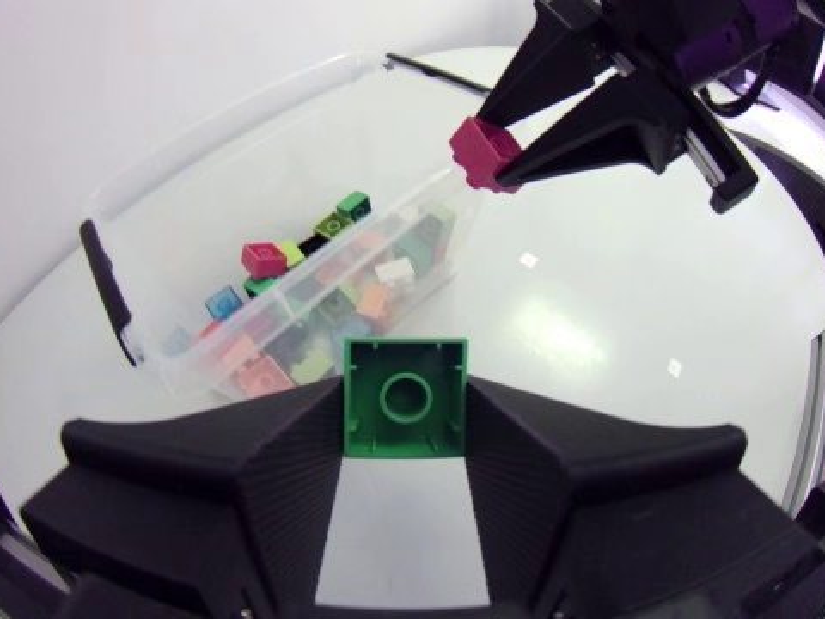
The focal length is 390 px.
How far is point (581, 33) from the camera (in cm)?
14.2
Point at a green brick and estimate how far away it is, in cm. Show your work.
Pixel: (403, 372)
Opposite edges: (405, 339), (405, 456)
Size in the image = 456 − 339 = 117 px
Real size ≈ 3.0 cm
Depth = focal length × real size / size in the image = 390 × 3.0 / 117 = 10.0 cm
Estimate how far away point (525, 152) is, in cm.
16.0
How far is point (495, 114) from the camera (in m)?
0.178
